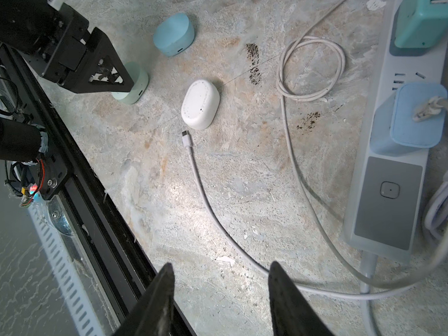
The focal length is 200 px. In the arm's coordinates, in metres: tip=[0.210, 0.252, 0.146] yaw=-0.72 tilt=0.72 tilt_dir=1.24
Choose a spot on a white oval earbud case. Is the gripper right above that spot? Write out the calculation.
White oval earbud case: pixel (200, 104)
Spot straight below the gripper: (257, 231)
Error right in the picture ≈ -0.060 m
Error up in the picture ≈ 0.140 m
Picture right, in the arm's axes = (cos(yaw), sin(yaw)) = (cos(-0.72), sin(-0.72)) = (0.752, -0.659)
Picture up, in the arm's axes = (-sin(yaw), cos(yaw)) = (0.659, 0.752)
Move = error right × picture right + error up × picture up = -0.060 × (0.752, -0.659) + 0.140 × (0.659, 0.752) = (0.047, 0.145) m
Target = tip + move = (0.210, 0.252) + (0.047, 0.145) = (0.257, 0.397) m
Length of the move = √(0.047² + 0.145²) = 0.152 m
Lined up (within 0.02 m)? 0.152 ≥ 0.02, so no
